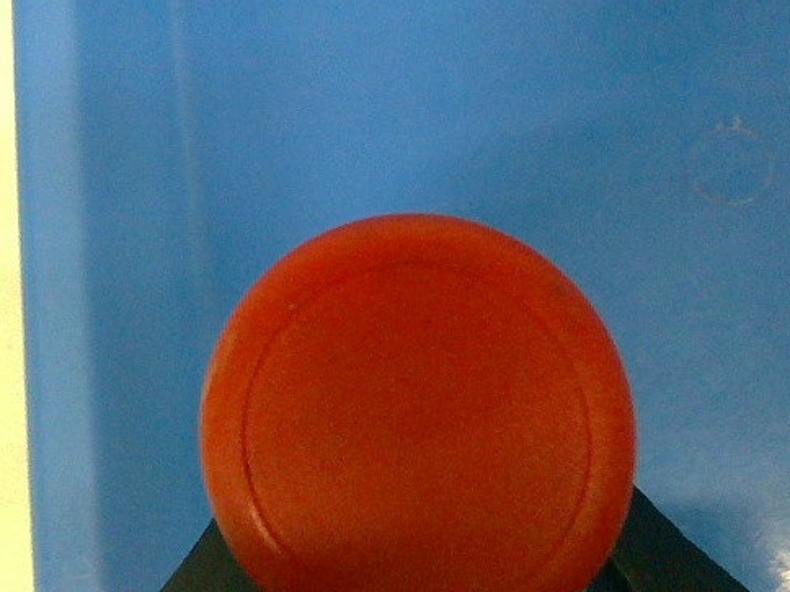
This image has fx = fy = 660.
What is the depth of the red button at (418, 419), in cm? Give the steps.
True size ≈ 4.1 cm
Opposite edges: (201, 419), (632, 419)
Size in the image = 632 − 201 = 431 px
Depth = focal length × true size / size in the image = 660 × 4.1 / 431 = 6.3 cm
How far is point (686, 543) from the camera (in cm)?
6.8
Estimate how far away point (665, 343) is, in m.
0.123
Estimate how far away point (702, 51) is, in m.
0.133
